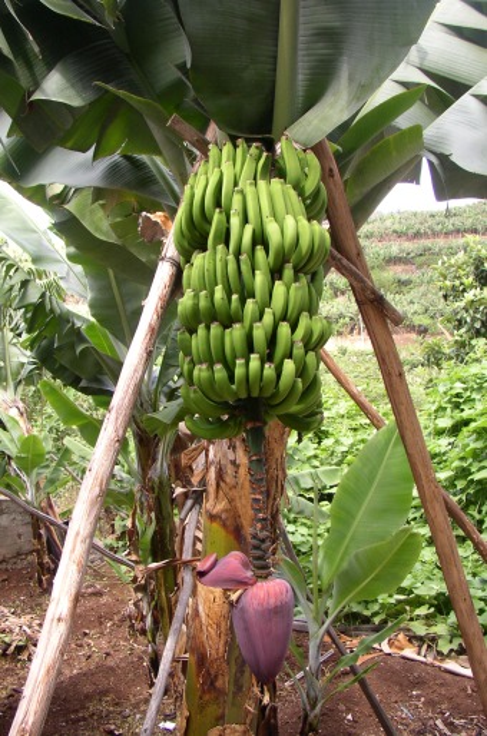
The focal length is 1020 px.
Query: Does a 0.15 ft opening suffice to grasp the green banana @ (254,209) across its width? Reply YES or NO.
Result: YES
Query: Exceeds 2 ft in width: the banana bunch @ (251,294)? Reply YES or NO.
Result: NO
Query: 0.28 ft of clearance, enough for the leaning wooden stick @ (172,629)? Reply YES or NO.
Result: YES
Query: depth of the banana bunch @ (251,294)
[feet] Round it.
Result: 9
